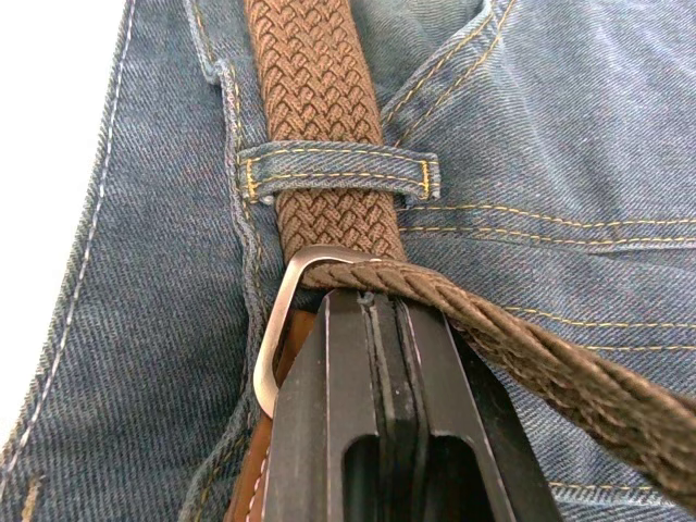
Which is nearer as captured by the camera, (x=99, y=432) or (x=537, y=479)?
(x=537, y=479)

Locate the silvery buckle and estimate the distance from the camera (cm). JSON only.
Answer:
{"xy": [282, 314], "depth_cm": 8.5}

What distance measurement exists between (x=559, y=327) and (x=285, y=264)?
0.216 ft

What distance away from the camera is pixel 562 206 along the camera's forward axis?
0.12 meters

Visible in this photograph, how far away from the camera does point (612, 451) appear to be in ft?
0.20

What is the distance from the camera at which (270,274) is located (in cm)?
9.8

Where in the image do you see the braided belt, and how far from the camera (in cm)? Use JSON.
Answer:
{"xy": [317, 87], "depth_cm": 10.9}

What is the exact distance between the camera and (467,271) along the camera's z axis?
0.10 meters

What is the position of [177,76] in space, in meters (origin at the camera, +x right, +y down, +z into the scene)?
(-0.049, -0.052, 0.122)

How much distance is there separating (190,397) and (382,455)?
4.9cm

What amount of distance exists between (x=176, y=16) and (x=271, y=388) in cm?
11.8

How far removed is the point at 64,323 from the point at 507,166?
4.47 inches

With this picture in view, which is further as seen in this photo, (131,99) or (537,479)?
(131,99)

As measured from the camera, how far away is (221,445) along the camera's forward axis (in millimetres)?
84

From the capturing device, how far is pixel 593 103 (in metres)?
0.14

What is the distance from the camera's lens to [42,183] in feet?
0.35

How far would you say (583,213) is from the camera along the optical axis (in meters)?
0.12

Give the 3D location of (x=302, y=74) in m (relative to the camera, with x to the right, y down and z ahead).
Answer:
(-0.012, -0.047, 0.110)
